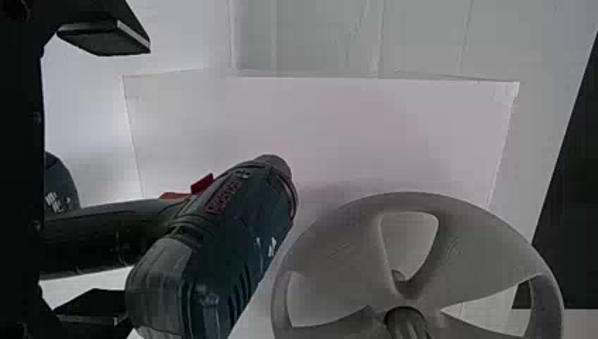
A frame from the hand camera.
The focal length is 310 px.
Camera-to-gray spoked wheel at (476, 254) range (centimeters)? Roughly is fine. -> 27
